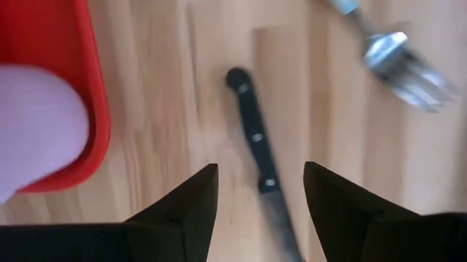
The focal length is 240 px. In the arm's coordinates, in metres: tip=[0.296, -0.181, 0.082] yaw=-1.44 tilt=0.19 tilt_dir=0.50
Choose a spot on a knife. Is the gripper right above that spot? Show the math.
Knife: at (238, 80)
Spot straight below the gripper: (258, 135)
Offset right in the picture ≈ -0.016 m
Offset up in the picture ≈ 0.044 m
Picture right, in the arm's axes = (cos(yaw), sin(yaw)) = (cos(-1.44), sin(-1.44)) = (0.130, -0.991)
Picture up, in the arm's axes = (-sin(yaw), cos(yaw)) = (0.991, 0.130)
Move = offset right * picture right + offset up * picture up = -0.016 * (0.130, -0.991) + 0.044 * (0.991, 0.130) = (0.042, 0.022) m
Goal = tip + move = (0.296, -0.181) + (0.042, 0.022) = (0.338, -0.159) m
Distance to move = sqrt(0.042^2 + 0.022^2) = 0.047 m
Lined up (within 0.02 m)? 0.047 >= 0.02, so no
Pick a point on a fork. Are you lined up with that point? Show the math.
Fork: at (398, 65)
Spot straight below the gripper: (258, 135)
Offset right in the picture ≈ 0.103 m
Offset up in the picture ≈ 0.056 m
Picture right, in the arm's axes = (cos(yaw), sin(yaw)) = (cos(-1.44), sin(-1.44)) = (0.130, -0.991)
Picture up, in the arm's axes = (-sin(yaw), cos(yaw)) = (0.991, 0.130)
Move = offset right * picture right + offset up * picture up = 0.103 * (0.130, -0.991) + 0.056 * (0.991, 0.130) = (0.069, -0.095) m
Goal = tip + move = (0.296, -0.181) + (0.069, -0.095) = (0.365, -0.276) m
Distance to move = sqrt(0.069^2 + (-0.095)^2) = 0.117 m
Lined up (within 0.02 m)? 0.117 >= 0.02, so no
